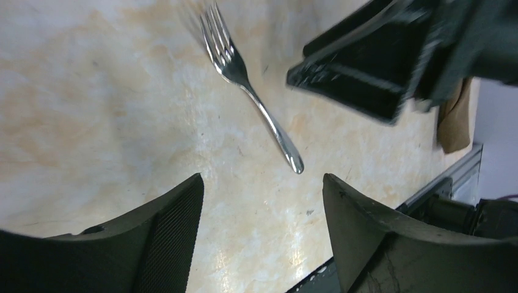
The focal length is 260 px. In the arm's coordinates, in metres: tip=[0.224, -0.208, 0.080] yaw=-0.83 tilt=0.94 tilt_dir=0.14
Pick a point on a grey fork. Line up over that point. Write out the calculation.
Grey fork: at (223, 54)
Spot straight below the gripper: (210, 162)
Offset right in the picture ≈ 0.011 m
Offset up in the picture ≈ 0.079 m
Picture right, in the arm's axes = (cos(yaw), sin(yaw)) = (cos(-0.83), sin(-0.83)) = (0.675, -0.738)
Picture up, in the arm's axes = (-sin(yaw), cos(yaw)) = (0.738, 0.675)
Move = offset right · picture right + offset up · picture up = 0.011 · (0.675, -0.738) + 0.079 · (0.738, 0.675) = (0.066, 0.045) m
New position = tip + move = (0.224, -0.208) + (0.066, 0.045) = (0.290, -0.163) m
Distance to move = √(0.066² + 0.045²) = 0.080 m
Lined up before moving (within 0.02 m)? 0.080 ≥ 0.02, so no
